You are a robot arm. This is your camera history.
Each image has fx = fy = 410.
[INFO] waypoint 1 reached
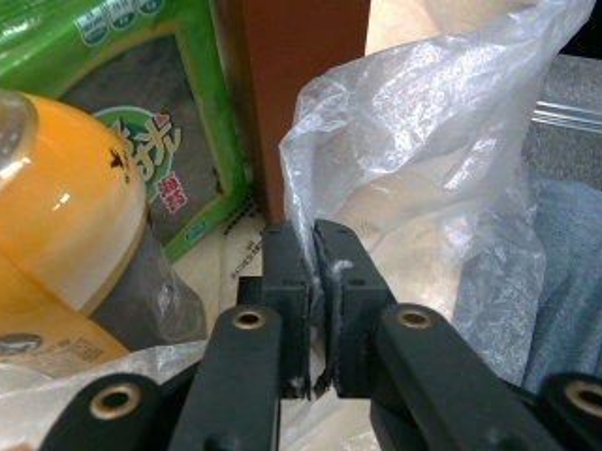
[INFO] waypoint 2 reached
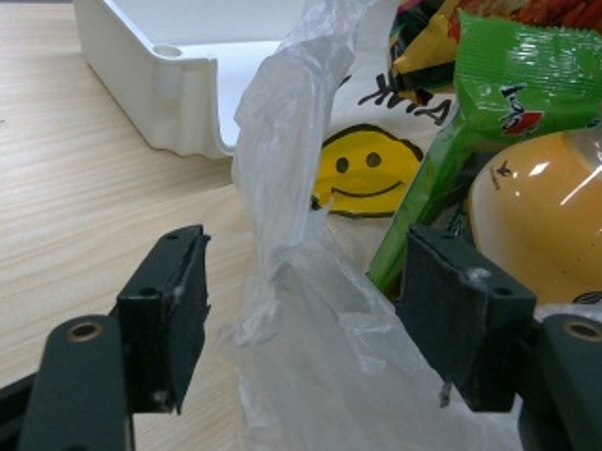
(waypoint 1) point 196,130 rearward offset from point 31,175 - 9.9 centimeters
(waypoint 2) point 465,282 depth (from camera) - 7.8 centimeters
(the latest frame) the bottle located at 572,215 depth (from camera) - 11.0 centimeters
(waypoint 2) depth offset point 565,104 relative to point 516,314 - 6.9 centimeters
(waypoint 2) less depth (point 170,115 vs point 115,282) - point 115,282
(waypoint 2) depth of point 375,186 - 26.4 centimeters
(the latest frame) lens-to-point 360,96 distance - 22.9 centimeters
